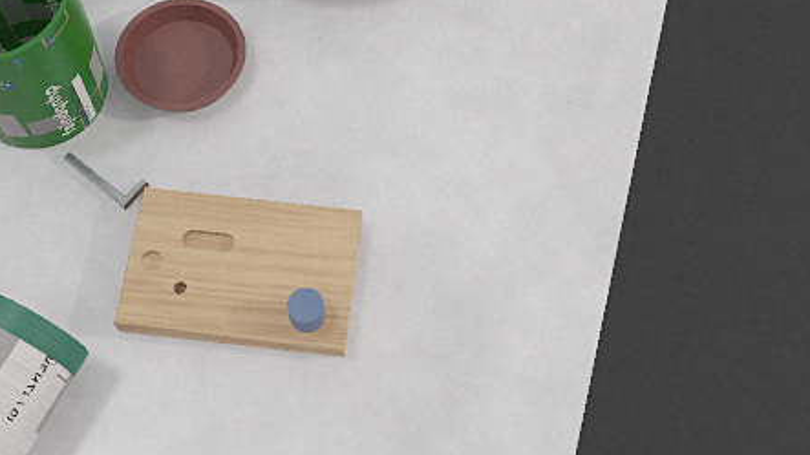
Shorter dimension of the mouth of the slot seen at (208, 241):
0.5 inches
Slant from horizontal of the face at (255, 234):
0 deg
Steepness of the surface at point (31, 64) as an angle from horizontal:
90 deg
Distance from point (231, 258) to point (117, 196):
3.3 inches
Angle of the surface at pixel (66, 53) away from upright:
1 deg
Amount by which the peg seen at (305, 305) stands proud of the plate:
0.7 inches
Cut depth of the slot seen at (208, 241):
0.2 inches
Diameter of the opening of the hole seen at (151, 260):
0.5 inches
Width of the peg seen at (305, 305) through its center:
0.8 inches
